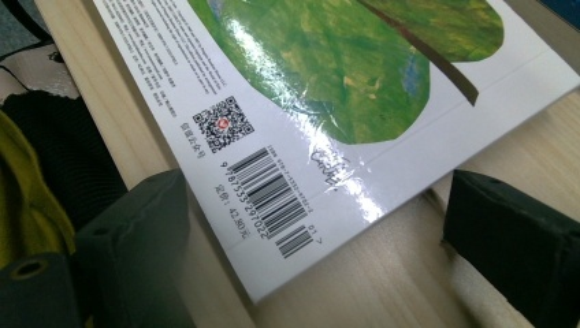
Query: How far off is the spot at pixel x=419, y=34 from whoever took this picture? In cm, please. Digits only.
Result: 12.0
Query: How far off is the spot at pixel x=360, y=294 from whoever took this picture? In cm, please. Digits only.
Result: 9.9
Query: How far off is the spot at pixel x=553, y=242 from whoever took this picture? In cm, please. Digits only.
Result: 5.6
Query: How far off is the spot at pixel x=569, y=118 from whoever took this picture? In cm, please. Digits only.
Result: 11.8
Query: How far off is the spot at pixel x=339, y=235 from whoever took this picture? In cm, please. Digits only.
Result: 9.9
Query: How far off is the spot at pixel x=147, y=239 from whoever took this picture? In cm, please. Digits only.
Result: 6.6
